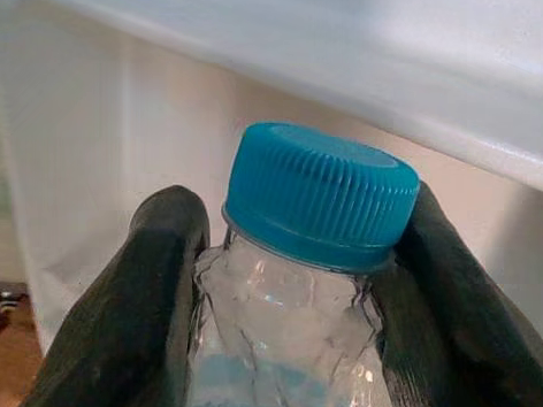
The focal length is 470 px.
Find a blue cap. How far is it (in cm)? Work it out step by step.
Pixel: (327, 200)
Edges: (232, 173), (405, 224)
Apparent span = sqrt((405 - 232)^2 + (224 - 173)^2) = 180 px
Actual span ≈ 2.8 cm
Depth = focal length * actual span / apparent span = 470 * 2.8 / 180 = 7.3 cm
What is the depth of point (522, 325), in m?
0.062
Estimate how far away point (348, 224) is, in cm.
6.9
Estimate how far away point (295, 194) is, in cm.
6.9
